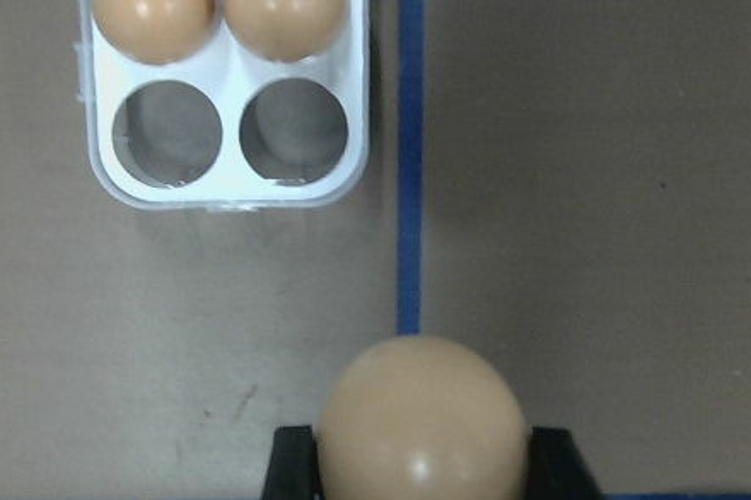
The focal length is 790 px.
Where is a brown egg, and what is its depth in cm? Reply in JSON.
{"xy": [422, 453], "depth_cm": 13.4}
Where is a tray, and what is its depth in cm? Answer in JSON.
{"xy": [227, 181], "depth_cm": 29.3}
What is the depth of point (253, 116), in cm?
29.9
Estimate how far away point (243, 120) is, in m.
0.294
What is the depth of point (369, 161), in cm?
32.5
